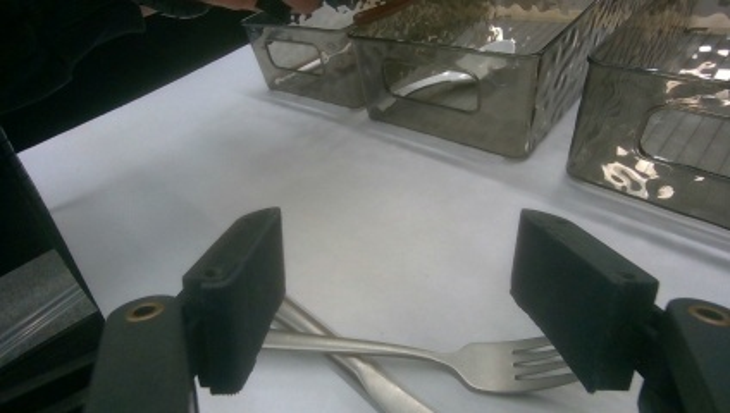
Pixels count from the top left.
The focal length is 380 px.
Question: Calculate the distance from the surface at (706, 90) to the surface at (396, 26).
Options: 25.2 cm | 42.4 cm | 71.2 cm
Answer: 25.2 cm

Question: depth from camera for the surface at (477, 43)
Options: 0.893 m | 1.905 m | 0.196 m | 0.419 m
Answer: 0.419 m

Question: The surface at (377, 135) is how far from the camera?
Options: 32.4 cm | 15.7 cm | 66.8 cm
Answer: 32.4 cm

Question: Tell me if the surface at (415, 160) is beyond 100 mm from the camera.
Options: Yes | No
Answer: Yes

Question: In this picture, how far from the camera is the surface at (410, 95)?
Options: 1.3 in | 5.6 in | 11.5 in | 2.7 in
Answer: 11.5 in

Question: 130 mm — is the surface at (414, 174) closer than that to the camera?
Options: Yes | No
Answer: No

